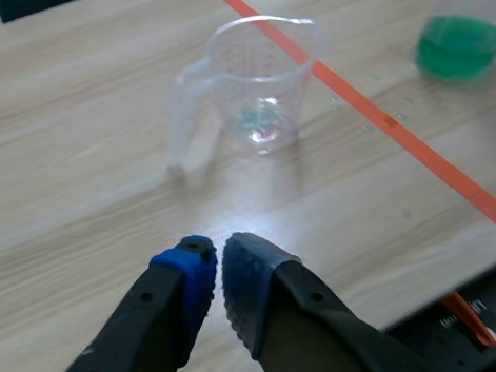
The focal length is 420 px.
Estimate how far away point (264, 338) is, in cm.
10.9
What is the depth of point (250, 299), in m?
0.11
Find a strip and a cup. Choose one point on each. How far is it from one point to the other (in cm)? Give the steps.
Strip: at (489, 204), depth ~ 33.2 cm
Cup: at (257, 81), depth ~ 31.5 cm
Gap across the image ~ 21.2 cm
Depth gap = 33.2 - 31.5 = 1.7 cm
Straight-line distance = sqrt(gap across the image**2 + depth gap**2) = sqrt(21.2**2 + 1.7**2) = 21.3 cm
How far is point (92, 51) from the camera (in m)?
0.52
